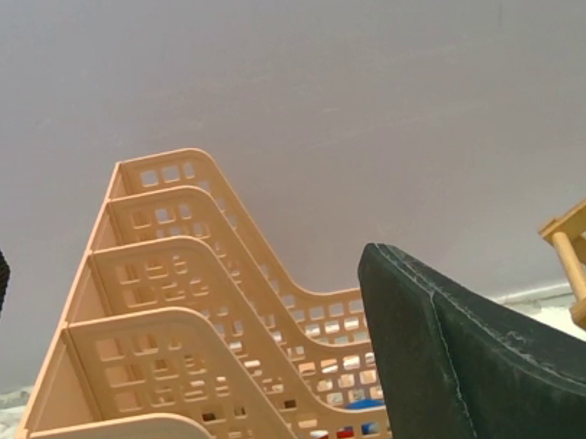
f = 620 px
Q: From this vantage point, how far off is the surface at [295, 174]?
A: 643 millimetres.
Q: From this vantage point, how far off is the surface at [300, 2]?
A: 559 millimetres.
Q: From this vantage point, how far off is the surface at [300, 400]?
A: 499 millimetres.
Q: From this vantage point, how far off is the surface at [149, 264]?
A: 424 millimetres.
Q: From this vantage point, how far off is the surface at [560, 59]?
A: 626 millimetres.
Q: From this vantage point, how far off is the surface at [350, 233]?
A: 687 millimetres.
